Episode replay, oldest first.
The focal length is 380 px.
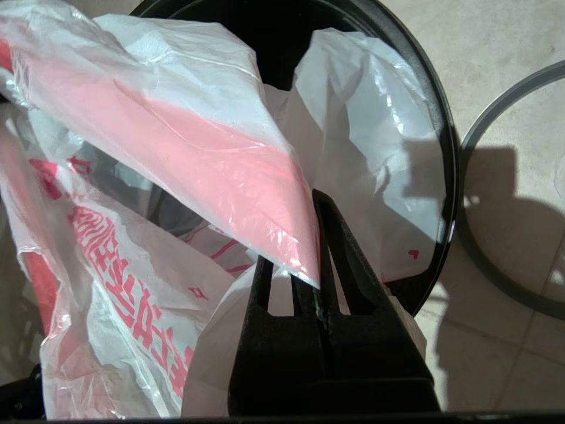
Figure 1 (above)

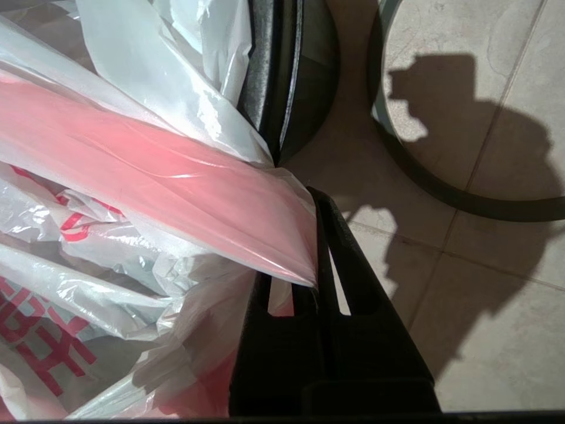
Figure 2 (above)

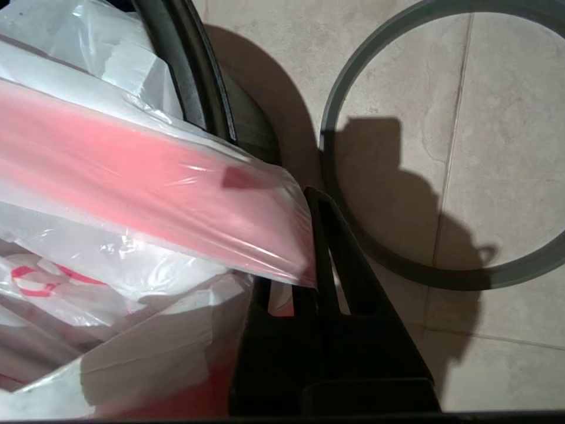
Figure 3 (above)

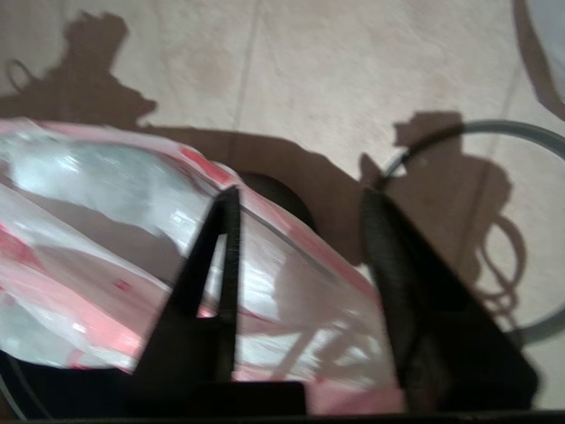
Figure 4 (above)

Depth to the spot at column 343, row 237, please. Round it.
It's about 48 centimetres away.
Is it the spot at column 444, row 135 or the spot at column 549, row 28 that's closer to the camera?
The spot at column 549, row 28 is closer to the camera.
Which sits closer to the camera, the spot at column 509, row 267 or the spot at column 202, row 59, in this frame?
The spot at column 509, row 267 is closer to the camera.
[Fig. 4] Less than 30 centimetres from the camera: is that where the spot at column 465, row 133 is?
No
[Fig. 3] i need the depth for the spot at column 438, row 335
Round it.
It's roughly 37 centimetres from the lens.
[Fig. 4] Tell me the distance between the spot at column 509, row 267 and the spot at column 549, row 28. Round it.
The distance is about 24 centimetres.
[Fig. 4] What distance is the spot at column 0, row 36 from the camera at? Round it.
60 centimetres, roughly.
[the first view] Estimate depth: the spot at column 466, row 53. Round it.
40 centimetres from the camera.
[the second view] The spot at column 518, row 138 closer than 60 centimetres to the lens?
Yes
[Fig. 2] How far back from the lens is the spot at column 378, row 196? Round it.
Close to 37 centimetres.
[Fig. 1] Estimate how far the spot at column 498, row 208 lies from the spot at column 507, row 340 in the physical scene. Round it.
My estimate is 14 centimetres.
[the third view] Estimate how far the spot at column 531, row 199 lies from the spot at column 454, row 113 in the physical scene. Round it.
Approximately 10 centimetres.
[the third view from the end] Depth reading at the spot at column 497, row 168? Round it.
It's about 33 centimetres away.
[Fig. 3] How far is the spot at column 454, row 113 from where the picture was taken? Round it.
That's 34 centimetres.
